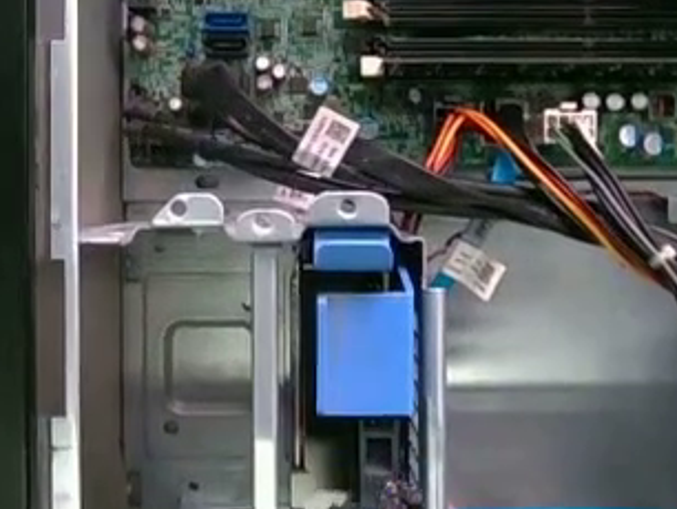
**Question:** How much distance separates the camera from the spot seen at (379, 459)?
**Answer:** 198 millimetres

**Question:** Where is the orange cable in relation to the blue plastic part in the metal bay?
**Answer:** The orange cable is above and to the right of the blue plastic part.

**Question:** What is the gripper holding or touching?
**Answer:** No gripper can be clearly seen.

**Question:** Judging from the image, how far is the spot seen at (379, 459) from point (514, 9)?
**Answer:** 188 millimetres

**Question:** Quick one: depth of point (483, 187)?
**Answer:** 278 millimetres

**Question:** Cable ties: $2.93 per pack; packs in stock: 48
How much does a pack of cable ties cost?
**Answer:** A pack of cable ties costs $2.93.

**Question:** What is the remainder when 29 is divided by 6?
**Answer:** The remainder is 5.

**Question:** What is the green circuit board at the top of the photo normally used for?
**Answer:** connecting a computer's parts

